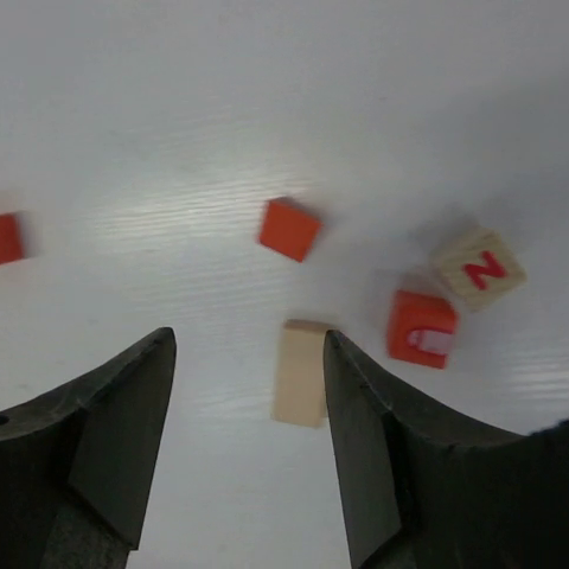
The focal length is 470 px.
Input: The red-orange cube @ (422, 328), left or right of the fingertips, and how much (cm)? Roughly is fine.
Output: That's 8cm to the right.
Input: Align with the red letter: left or right?
Output: Should be right.
Input: Forward gap along the gripper's pointing direction between gripper tips and the red-orange cube @ (422, 328) (cm)? Roughly is fine.
Output: Approx. 5cm.
